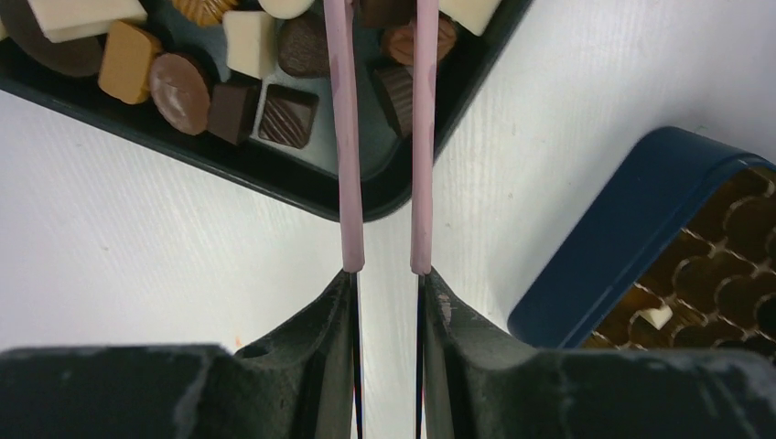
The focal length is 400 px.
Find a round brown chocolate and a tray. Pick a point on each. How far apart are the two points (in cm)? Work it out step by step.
Round brown chocolate: pixel (178, 81), depth ≈ 17.5 cm
Tray: pixel (292, 174), depth ≈ 21.3 cm
Difference across the image ≈ 5.5 cm
Depth difference = 21.3 − 17.5 = 3.8 cm
Distance = √(difference across the image² + depth difference²) = √(5.5² + 3.8²) = 6.7 cm
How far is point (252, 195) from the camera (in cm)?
22.5
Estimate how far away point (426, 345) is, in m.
0.109
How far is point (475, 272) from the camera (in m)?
0.276
